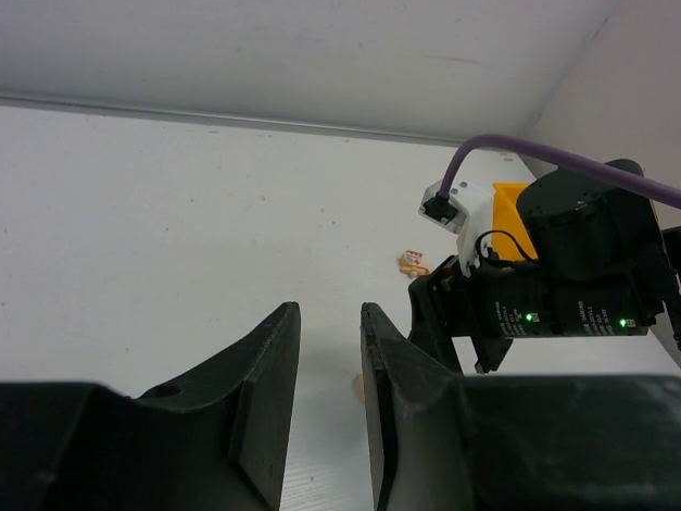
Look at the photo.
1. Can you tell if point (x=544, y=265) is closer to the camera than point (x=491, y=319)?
Yes
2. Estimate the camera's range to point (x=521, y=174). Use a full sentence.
In this image, the depth of point (x=521, y=174) is roughly 0.868 metres.
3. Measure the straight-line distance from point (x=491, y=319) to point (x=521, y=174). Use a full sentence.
A string stretched from point (x=491, y=319) to point (x=521, y=174) would measure 0.654 metres.
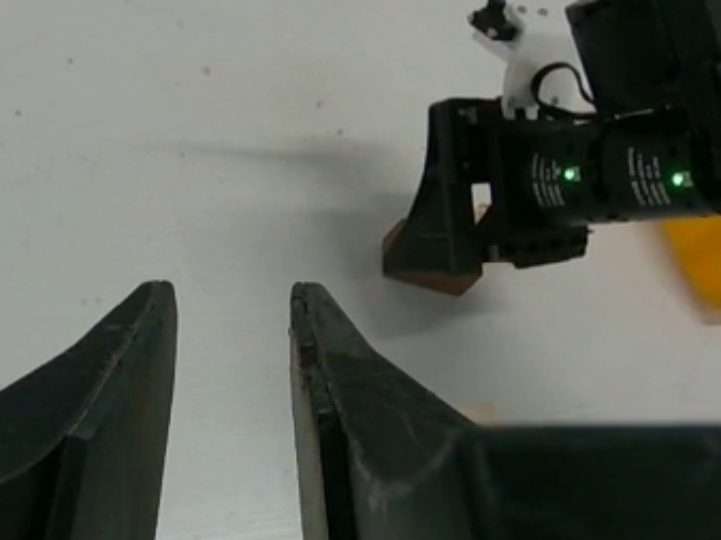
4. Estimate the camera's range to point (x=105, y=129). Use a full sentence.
In this image, the depth of point (x=105, y=129) is roughly 0.523 metres.
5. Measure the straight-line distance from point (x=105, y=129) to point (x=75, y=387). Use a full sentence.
A string stretched from point (x=105, y=129) to point (x=75, y=387) would measure 0.463 metres.
